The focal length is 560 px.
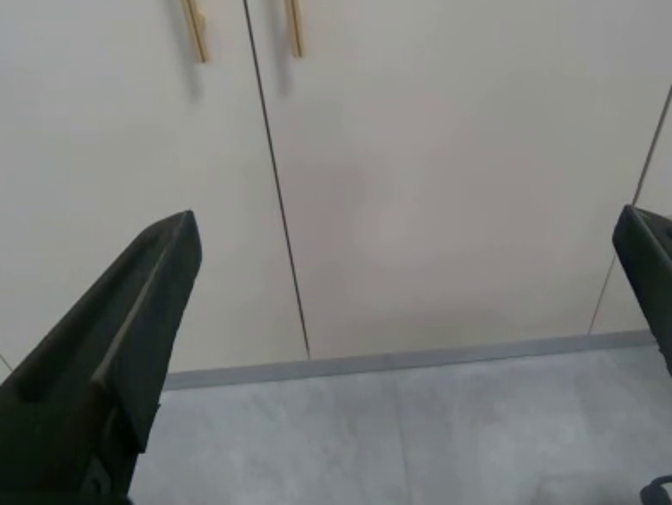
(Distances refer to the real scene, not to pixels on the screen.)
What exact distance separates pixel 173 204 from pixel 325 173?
16.0 cm

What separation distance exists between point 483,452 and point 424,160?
43.6 cm

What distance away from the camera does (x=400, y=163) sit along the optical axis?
0.57 m

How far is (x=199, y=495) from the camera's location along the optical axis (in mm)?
754

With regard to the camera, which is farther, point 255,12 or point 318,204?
point 318,204

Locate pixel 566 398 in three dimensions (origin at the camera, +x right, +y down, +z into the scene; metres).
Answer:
(0.346, 0.218, 0.818)

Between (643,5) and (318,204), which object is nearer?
(643,5)

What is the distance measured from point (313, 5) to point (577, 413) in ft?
2.18

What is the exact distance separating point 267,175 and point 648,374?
67.0 centimetres

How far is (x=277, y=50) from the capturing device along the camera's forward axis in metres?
0.49

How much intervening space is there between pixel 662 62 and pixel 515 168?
6.58 inches

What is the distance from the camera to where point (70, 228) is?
0.60 meters

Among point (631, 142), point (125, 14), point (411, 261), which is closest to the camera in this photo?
point (125, 14)

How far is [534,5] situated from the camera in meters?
0.47

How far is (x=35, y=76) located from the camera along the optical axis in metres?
0.49

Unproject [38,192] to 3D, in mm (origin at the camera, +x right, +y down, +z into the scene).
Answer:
(-293, -59, 570)

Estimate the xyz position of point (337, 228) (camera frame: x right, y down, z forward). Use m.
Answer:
(0.003, -0.027, 0.625)

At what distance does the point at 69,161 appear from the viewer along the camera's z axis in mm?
550

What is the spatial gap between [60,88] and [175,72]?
0.329 ft

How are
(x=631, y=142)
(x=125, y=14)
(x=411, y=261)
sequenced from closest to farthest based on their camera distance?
(x=125, y=14)
(x=631, y=142)
(x=411, y=261)

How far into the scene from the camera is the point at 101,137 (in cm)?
53.5

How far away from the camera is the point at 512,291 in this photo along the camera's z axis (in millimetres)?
712

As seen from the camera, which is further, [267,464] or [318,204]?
[267,464]
